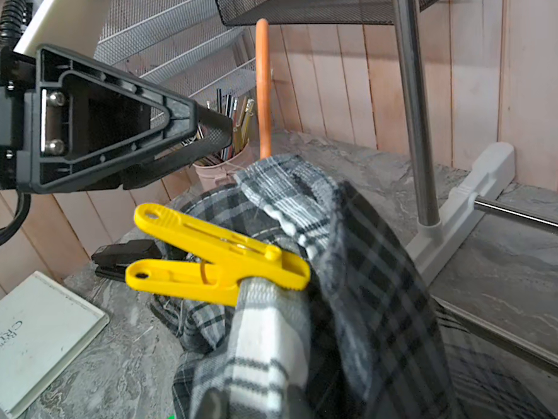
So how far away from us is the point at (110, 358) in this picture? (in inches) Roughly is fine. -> 22
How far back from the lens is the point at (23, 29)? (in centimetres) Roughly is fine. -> 20
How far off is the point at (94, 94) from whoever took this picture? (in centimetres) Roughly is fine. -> 20
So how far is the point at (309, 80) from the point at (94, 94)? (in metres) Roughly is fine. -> 0.66
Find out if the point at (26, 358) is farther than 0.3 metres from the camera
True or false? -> true
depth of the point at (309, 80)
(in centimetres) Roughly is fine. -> 82
